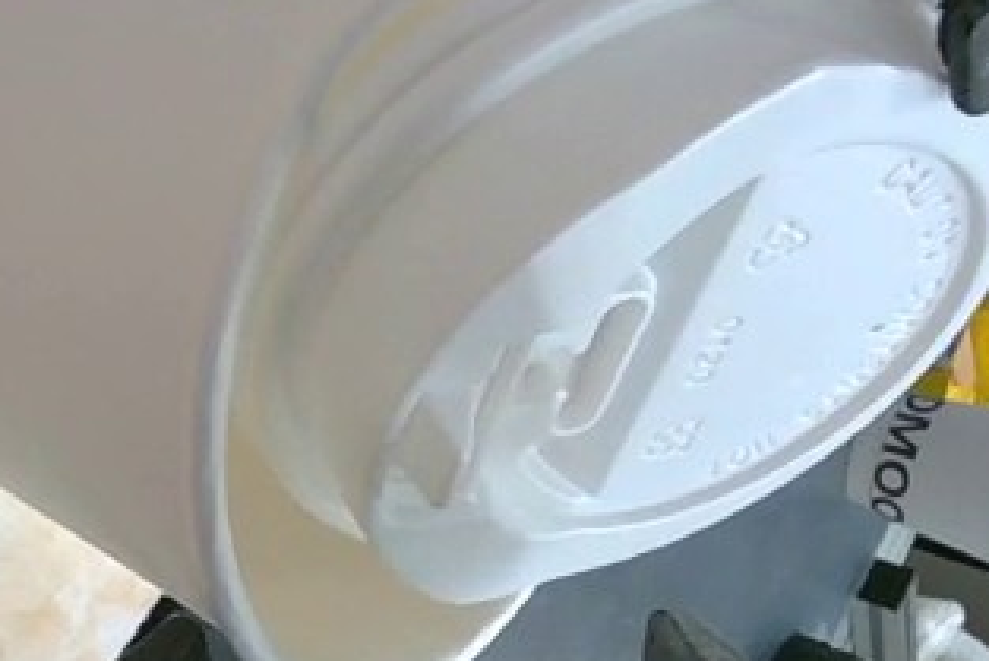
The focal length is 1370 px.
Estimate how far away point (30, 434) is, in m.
0.144
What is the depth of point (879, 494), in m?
0.704
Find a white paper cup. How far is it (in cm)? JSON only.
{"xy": [987, 475], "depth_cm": 66.6}
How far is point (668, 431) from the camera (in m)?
0.138
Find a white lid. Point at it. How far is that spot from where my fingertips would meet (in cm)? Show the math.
Where the fingertips would meet: pixel (426, 646), depth ≈ 14.9 cm
White lid: pixel (643, 254), depth ≈ 11.8 cm
Ahead = object depth − fingertip depth = 11.8 − 14.9 = -3.1 cm
Right of the fingertips ≈ 1.9 cm
Down from the fingertips ≈ -3.8 cm
Distance = √(ahead² + right² + down²) = √((-3.1)² + 1.9² + (-3.8)²) = 5.3 cm
